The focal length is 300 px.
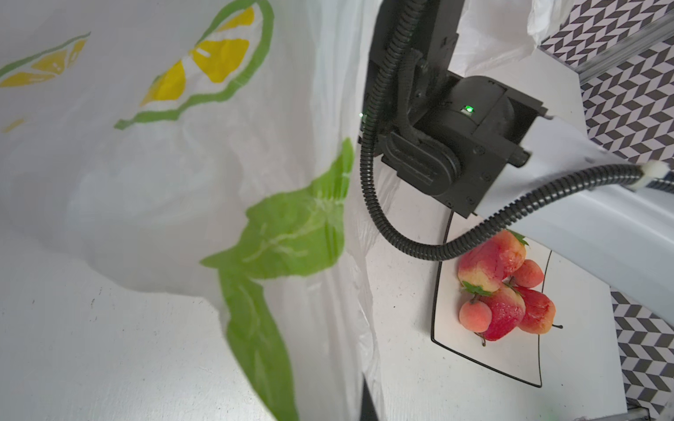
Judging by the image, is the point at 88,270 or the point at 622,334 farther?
the point at 622,334

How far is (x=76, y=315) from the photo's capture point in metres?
0.236

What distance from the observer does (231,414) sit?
0.274 metres

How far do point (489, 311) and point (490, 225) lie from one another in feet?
0.894

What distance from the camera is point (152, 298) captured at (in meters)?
0.262

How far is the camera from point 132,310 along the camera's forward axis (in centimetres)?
25.4

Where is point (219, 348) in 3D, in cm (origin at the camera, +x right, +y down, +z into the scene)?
(-11.3, 12.4, 28.0)

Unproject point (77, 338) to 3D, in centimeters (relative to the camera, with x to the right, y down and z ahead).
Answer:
(-21.3, 9.8, 23.3)

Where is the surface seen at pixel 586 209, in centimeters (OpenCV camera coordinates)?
(13.1, -0.1, 16.1)

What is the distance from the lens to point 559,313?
21.23 inches

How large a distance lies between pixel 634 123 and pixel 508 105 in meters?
0.777

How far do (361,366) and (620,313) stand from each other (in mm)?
850

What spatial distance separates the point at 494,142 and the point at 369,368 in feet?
0.471

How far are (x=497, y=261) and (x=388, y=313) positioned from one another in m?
0.164

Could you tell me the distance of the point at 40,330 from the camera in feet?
0.735

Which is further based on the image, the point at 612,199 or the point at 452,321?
the point at 452,321

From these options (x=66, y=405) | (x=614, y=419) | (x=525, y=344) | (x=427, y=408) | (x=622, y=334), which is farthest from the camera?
(x=622, y=334)

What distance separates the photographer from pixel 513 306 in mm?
410

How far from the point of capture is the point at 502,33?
0.247 metres

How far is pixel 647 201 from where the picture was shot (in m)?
0.151

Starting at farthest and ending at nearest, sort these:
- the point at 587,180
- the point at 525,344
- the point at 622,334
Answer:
the point at 622,334, the point at 525,344, the point at 587,180

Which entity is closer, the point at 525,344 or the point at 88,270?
the point at 88,270

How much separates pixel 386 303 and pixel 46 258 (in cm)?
34.2
